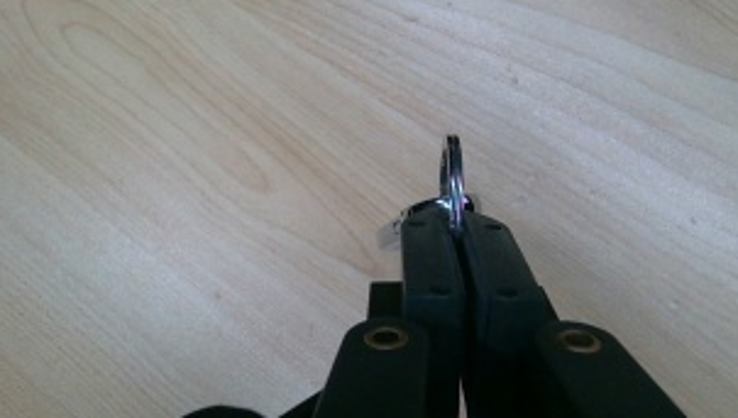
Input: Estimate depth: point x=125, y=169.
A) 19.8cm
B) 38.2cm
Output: A)
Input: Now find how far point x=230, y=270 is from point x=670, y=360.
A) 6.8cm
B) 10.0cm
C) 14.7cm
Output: C)
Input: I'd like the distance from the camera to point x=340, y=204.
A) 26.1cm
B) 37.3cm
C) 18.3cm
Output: C)
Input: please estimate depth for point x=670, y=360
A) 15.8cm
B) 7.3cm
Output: A)
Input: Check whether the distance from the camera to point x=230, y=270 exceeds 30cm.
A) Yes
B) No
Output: B)
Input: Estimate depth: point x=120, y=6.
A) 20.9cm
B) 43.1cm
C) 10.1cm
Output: A)
